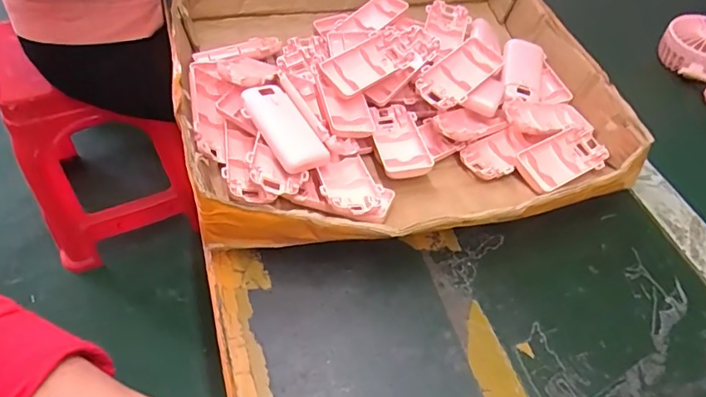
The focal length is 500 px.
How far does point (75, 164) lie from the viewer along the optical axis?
1.304 metres

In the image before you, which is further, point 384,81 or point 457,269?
point 384,81

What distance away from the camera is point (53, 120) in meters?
0.891

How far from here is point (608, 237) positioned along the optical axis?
1.467ft

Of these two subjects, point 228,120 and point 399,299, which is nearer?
point 399,299

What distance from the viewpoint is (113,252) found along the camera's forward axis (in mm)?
1191

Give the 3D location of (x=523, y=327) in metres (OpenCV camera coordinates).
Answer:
(0.134, 0.102, 0.392)

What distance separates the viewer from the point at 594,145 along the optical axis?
1.580ft

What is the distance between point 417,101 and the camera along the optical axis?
51.1cm

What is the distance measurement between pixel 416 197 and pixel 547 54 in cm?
24.6

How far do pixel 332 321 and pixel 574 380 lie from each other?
0.603 feet

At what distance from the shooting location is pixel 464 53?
49.3 cm

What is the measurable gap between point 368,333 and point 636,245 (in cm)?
25.5

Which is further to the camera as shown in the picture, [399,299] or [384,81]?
[384,81]

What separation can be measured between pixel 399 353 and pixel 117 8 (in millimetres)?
661

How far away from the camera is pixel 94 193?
1.367m

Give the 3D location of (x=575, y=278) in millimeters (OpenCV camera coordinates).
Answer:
(187, 68, 421)

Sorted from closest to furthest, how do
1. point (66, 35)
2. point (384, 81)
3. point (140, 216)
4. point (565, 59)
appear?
point (384, 81), point (565, 59), point (66, 35), point (140, 216)

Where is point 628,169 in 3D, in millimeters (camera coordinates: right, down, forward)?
(229, -24, 416)

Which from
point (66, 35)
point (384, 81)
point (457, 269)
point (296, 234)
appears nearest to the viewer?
point (296, 234)

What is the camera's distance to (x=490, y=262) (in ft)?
1.401

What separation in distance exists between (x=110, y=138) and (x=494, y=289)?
110.4cm

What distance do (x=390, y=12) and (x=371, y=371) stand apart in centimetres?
39.6
